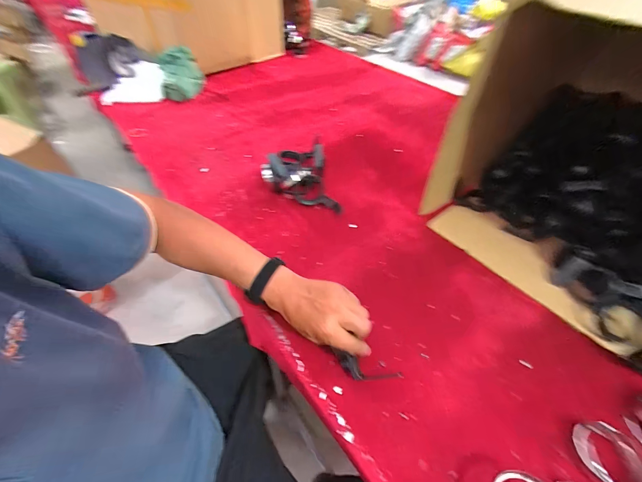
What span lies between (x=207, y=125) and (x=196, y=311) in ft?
2.821

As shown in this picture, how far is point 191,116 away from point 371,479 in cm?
120.4

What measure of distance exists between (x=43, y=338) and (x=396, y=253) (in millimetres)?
535

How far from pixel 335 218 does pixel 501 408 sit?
1.472ft

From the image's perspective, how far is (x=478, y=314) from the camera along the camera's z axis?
50.6cm

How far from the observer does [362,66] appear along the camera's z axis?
207.3cm

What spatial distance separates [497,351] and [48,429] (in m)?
0.563

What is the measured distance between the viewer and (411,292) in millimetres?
537

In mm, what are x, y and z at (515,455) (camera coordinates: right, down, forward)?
(260, 287, 368)

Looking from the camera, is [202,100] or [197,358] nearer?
[197,358]

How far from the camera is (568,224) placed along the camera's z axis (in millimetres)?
607

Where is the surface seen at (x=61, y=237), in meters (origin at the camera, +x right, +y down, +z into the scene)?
(-0.242, -0.004, 0.256)

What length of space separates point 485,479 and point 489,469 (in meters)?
0.014

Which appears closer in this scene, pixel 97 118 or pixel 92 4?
pixel 92 4

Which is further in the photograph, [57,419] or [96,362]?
[96,362]

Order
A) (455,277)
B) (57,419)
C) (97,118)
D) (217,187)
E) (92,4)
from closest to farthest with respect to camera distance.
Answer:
(57,419)
(455,277)
(217,187)
(92,4)
(97,118)

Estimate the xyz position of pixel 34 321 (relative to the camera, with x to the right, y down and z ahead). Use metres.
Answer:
(-0.229, 0.064, 0.220)

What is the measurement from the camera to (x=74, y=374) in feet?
0.771

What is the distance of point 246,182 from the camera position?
760mm

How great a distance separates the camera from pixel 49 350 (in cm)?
22.4

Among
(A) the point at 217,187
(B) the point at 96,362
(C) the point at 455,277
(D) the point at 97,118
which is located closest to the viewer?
(B) the point at 96,362

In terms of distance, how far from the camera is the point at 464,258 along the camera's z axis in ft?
1.908

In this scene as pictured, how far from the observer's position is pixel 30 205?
231mm
